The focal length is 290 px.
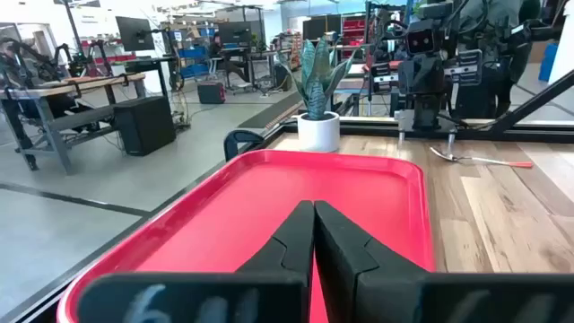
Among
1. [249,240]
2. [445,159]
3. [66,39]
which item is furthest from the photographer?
[66,39]

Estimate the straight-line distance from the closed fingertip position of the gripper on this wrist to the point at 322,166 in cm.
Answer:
47.2

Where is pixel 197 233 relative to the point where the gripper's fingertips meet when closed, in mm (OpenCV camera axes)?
(-136, 77, 290)

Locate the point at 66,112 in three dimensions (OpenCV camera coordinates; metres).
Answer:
(-2.414, -0.557, 3.122)

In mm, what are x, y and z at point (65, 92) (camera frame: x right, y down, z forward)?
(-2395, -759, 3071)

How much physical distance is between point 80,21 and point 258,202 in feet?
15.557

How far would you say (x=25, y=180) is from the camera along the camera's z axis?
293.4 cm

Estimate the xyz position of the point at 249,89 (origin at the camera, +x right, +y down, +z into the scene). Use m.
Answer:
(-0.843, -1.606, 6.254)

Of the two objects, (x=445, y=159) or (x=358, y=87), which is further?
(x=358, y=87)

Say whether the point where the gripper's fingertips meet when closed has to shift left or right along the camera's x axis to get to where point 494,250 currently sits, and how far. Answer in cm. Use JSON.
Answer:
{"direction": "right", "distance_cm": 22.6}

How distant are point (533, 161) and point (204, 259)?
590 mm

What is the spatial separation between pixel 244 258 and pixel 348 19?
198.30 inches

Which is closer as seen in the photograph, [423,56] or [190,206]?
[190,206]

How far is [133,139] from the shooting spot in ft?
11.008

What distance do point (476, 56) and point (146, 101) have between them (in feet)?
11.723

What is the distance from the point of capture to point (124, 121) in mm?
3301

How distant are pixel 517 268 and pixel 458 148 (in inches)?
14.20

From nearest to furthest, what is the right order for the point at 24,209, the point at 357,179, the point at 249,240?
the point at 249,240, the point at 357,179, the point at 24,209

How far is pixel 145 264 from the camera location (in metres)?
0.351

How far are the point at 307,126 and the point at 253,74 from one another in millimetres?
5534

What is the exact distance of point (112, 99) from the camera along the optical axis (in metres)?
3.502

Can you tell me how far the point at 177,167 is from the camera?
3.017 meters

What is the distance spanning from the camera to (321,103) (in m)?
0.627

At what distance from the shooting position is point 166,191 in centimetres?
252.8

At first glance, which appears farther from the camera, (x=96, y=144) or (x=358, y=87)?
(x=96, y=144)

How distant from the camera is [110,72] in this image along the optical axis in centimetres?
351.4

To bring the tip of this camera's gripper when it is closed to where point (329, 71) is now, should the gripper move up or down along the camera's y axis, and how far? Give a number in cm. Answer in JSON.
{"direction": "up", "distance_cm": 20.9}
